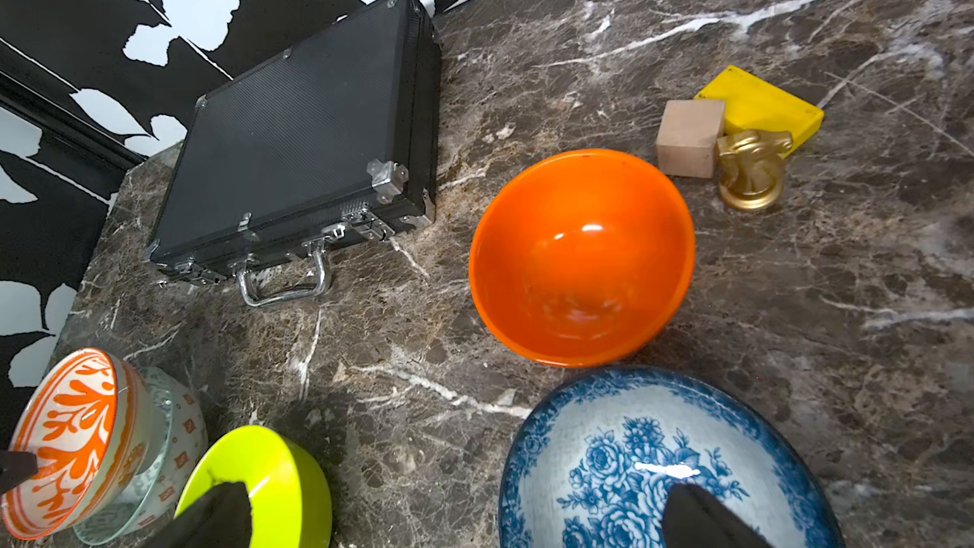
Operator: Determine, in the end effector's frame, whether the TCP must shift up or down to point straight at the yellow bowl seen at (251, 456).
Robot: Down
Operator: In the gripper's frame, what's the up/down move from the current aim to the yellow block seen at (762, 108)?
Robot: Up by 51 millimeters
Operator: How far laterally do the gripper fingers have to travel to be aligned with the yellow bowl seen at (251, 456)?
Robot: Left by 140 millimeters
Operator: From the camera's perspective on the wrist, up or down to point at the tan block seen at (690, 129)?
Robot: Up
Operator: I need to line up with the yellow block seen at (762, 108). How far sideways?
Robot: Right by 174 millimeters
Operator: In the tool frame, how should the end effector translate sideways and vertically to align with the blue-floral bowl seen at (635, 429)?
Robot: Right by 88 millimeters and down by 74 millimeters
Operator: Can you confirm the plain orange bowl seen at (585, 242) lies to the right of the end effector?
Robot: Yes
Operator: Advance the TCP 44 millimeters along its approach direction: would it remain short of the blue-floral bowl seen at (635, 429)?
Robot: Yes
